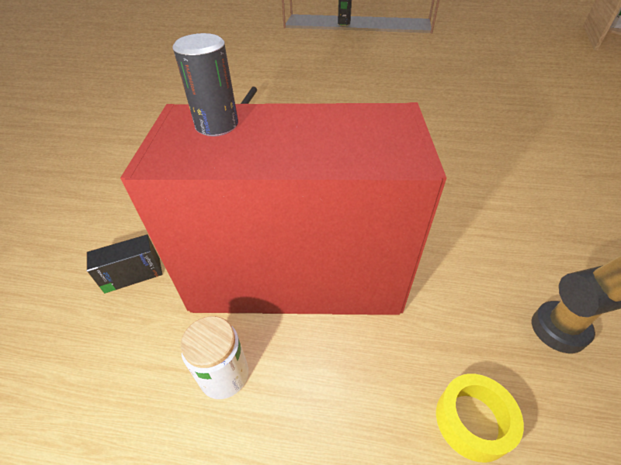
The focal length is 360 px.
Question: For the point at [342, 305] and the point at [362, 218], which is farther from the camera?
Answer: the point at [342, 305]

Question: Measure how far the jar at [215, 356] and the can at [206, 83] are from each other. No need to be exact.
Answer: 372 mm

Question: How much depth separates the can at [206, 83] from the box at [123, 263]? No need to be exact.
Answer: 231 mm

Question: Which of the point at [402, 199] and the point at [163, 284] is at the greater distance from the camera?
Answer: the point at [163, 284]

